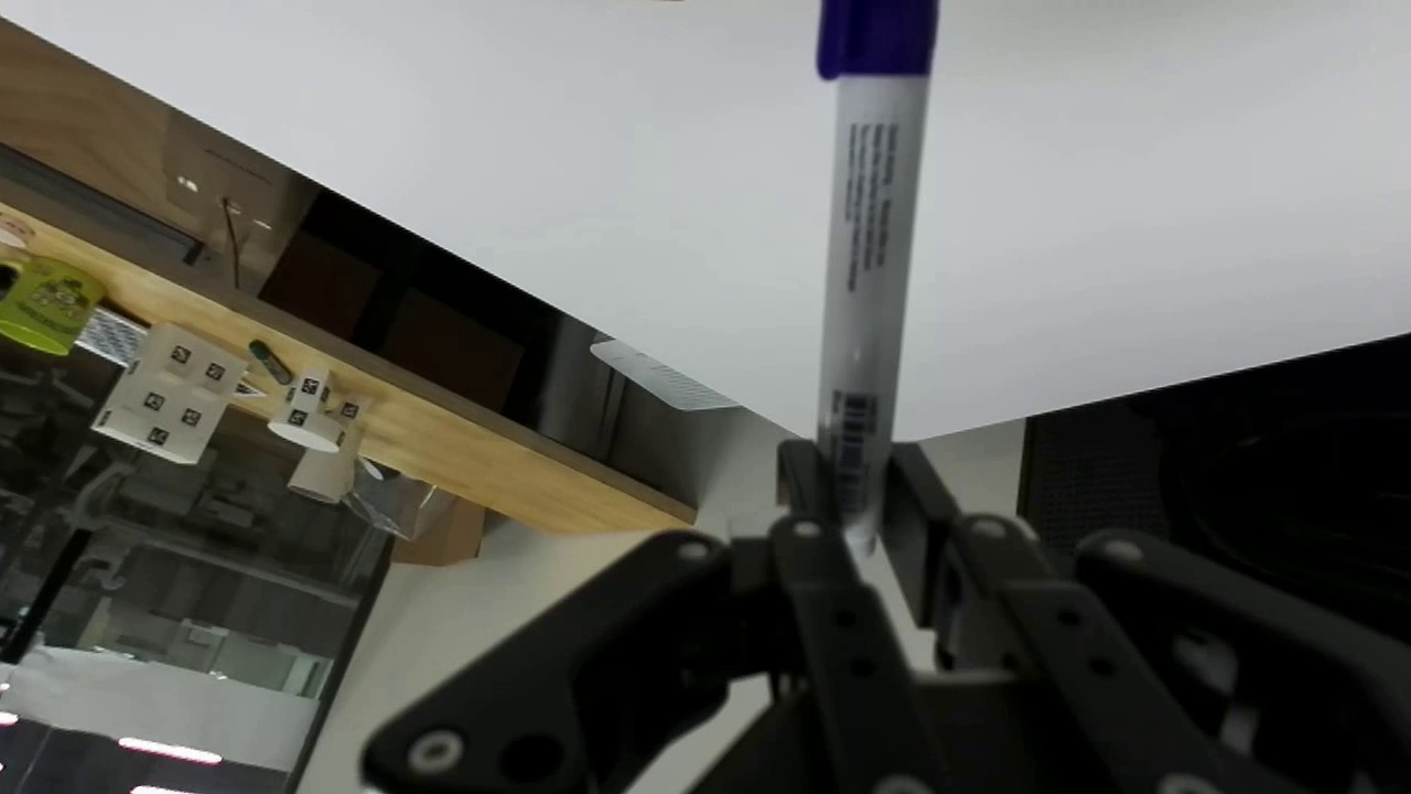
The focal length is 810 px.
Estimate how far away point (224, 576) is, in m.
4.068
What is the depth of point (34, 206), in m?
0.951
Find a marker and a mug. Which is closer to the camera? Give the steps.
Marker: at (879, 183), depth ≈ 13.1 cm
Mug: at (51, 299), depth ≈ 104.2 cm
Depths: 13.1 < 104.2
Answer: marker
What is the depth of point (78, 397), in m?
4.067
